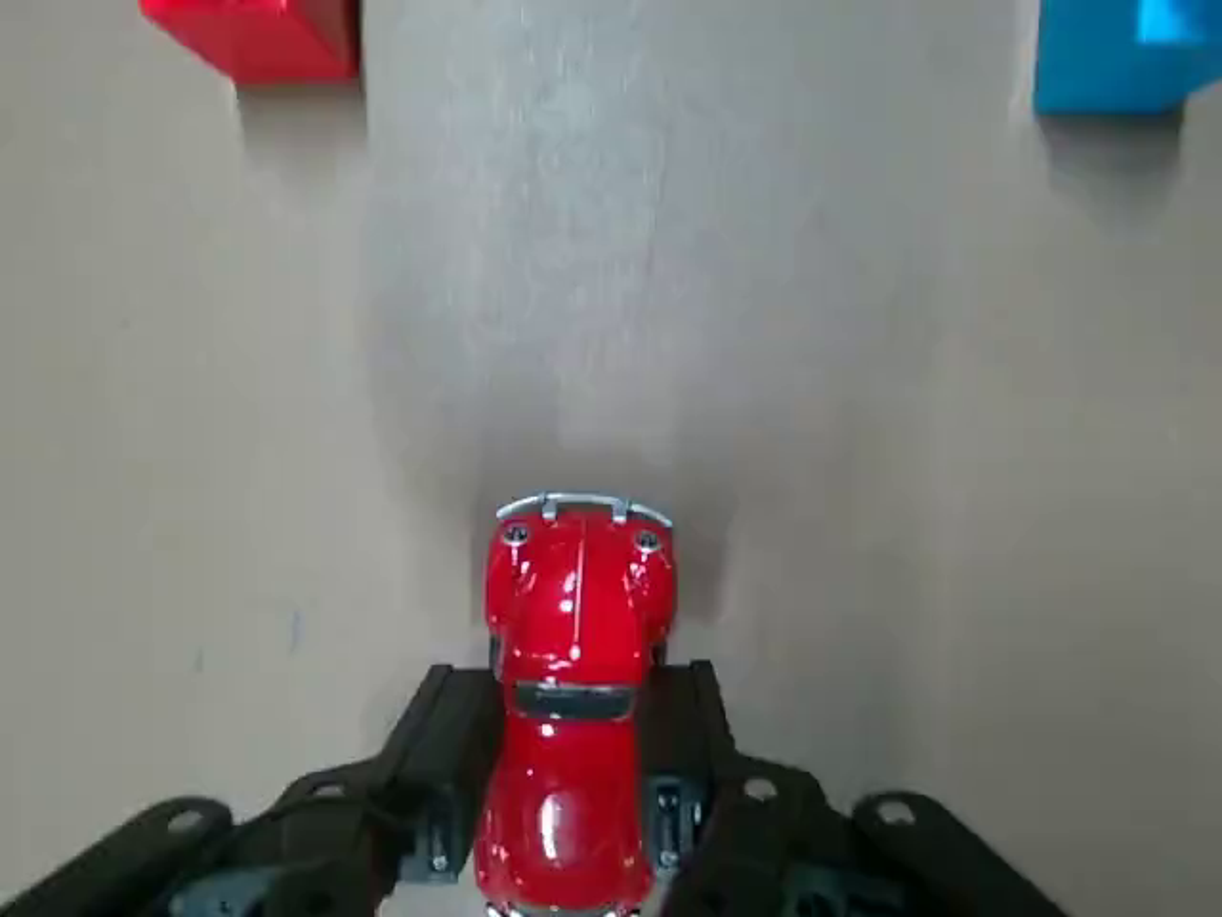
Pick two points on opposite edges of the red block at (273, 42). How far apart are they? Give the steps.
Real span: about 3.7 cm
Edge pixels: (182, 42), (356, 42)
Span in the image = 356 - 182 = 174 px
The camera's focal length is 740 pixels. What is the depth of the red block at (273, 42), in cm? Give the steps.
Depth = focal length * real span / span in the image = 740 * 3.7 / 174 = 15.7 cm
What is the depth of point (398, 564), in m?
0.20
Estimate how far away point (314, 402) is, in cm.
19.1
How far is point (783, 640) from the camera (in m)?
0.20
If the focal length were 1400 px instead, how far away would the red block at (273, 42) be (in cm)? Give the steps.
Depth = focal length * real span / span in the image = 1400 * 3.7 / 174 = 29.8 cm
